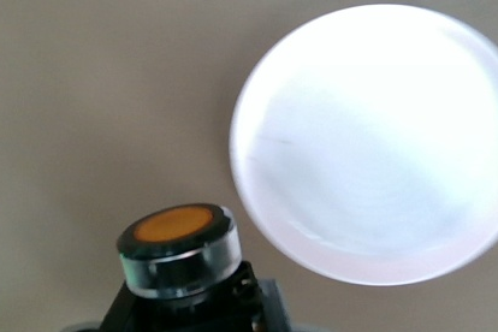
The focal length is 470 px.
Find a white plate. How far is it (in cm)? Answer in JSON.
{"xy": [384, 129], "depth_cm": 30.7}
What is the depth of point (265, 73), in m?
0.308
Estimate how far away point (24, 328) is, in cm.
42.3
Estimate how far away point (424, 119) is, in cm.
30.0
